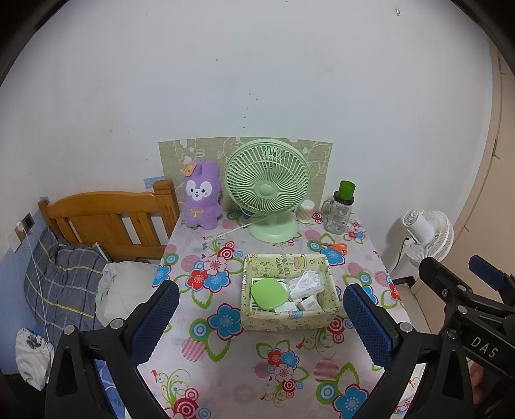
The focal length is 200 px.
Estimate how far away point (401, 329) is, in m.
0.06
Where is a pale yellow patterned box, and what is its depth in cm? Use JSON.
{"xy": [288, 267], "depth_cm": 47.1}
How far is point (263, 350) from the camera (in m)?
0.36
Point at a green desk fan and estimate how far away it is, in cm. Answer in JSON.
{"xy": [267, 178], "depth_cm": 44.2}
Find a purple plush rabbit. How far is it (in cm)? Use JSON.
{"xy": [202, 210], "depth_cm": 62.2}
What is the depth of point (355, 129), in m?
0.57
